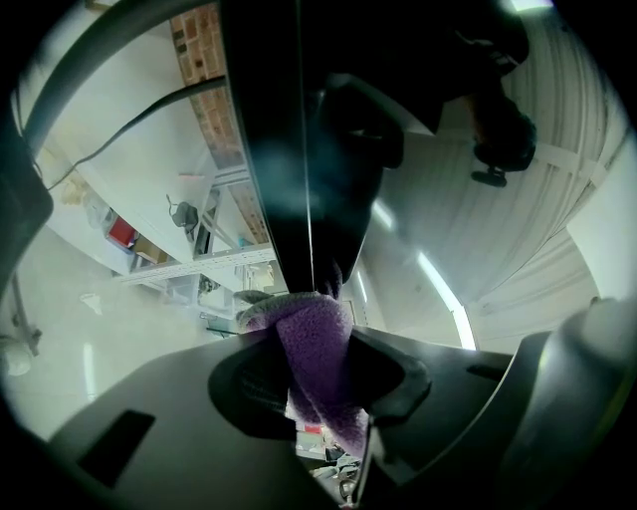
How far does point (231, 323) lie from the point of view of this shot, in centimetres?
~129.4 centimetres

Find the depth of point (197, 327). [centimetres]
~107.3 centimetres

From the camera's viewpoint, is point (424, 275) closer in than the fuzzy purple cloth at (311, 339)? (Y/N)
N

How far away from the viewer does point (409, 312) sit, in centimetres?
~260.1 centimetres

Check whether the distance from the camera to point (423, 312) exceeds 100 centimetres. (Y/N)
Y

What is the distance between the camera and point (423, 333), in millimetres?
~2231 millimetres

